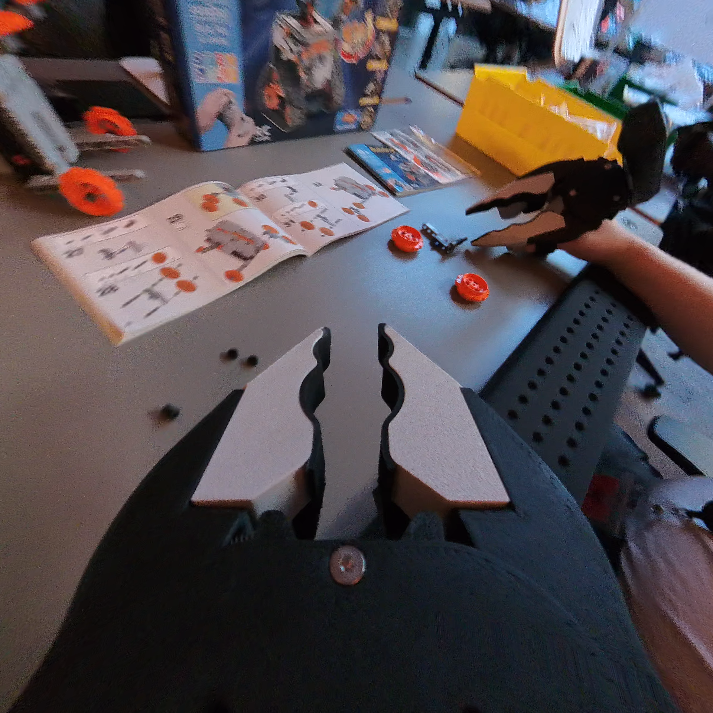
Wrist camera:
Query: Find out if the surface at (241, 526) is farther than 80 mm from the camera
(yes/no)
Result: no
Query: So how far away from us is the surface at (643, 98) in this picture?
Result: about 101.7 cm
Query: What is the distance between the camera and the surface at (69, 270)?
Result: about 23.0 cm
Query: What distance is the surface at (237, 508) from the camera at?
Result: about 6.3 cm
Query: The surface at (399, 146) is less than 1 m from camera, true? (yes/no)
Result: yes
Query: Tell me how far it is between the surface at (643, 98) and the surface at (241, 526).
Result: about 165.7 cm
